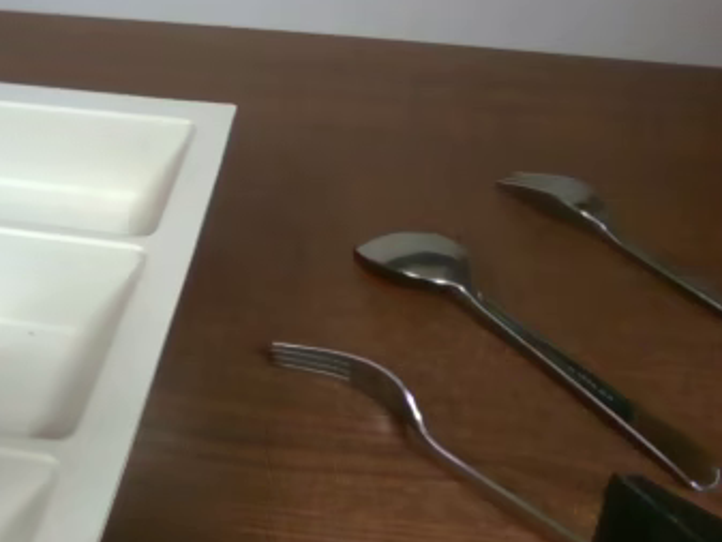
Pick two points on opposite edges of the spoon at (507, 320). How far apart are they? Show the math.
Actual size ≈ 17.6 cm
Edges: (383, 236), (711, 458)
Apparent size = sqrt((711 - 383)^2 + (458 - 236)^2) = 396 px
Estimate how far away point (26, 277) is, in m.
0.311
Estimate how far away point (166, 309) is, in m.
0.265
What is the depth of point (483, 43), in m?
0.583
